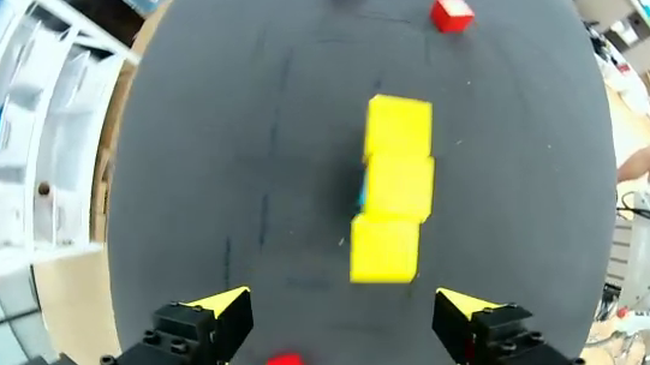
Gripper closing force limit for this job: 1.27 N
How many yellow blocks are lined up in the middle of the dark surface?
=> There are three yellow blocks.
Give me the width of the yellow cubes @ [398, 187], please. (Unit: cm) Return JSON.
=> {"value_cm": 3.4}
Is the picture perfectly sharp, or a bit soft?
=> A bit soft and blurry
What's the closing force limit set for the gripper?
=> 1.27 N
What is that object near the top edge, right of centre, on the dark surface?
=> A small red block
